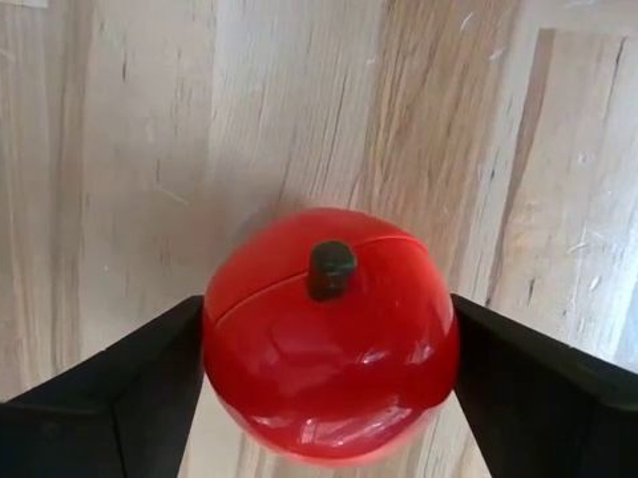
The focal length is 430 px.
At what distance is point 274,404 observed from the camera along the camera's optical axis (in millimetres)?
81

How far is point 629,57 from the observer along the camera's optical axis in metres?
0.128

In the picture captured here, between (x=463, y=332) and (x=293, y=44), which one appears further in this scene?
(x=293, y=44)

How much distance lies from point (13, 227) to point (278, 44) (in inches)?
3.62

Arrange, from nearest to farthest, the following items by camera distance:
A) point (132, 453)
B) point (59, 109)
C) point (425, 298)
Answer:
point (132, 453), point (425, 298), point (59, 109)

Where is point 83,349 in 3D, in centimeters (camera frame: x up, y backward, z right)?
(-3.4, -12.7, -7.3)

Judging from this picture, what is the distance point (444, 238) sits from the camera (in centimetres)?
13.3

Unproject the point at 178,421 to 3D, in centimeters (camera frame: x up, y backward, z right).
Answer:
(-3.6, -8.2, -2.7)

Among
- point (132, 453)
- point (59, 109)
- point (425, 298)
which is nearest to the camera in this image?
point (132, 453)

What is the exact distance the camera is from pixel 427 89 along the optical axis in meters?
0.124

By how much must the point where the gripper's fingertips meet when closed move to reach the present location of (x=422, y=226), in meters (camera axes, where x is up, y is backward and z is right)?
(0.023, -0.022, 0.028)

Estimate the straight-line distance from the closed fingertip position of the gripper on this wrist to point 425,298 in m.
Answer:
0.030

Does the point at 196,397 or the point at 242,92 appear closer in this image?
the point at 196,397

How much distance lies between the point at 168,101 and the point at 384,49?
0.062 meters

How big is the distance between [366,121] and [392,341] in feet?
0.220

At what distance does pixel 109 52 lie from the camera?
11.2 centimetres

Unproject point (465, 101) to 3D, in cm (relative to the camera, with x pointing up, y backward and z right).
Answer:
(3.9, -12.6, 4.1)

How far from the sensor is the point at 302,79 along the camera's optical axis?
120mm

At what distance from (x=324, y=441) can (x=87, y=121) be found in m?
0.102

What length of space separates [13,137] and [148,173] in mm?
38

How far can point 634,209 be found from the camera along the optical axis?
13.7cm

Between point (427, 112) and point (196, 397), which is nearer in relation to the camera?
point (196, 397)

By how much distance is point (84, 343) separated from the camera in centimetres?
12.7

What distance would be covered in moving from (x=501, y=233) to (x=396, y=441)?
2.95 inches

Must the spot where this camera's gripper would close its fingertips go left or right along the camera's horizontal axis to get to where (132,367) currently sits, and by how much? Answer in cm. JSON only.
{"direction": "left", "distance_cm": 3.2}

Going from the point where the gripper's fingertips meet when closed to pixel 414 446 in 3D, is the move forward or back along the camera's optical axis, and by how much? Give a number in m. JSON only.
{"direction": "forward", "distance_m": 0.036}

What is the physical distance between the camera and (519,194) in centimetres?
13.3
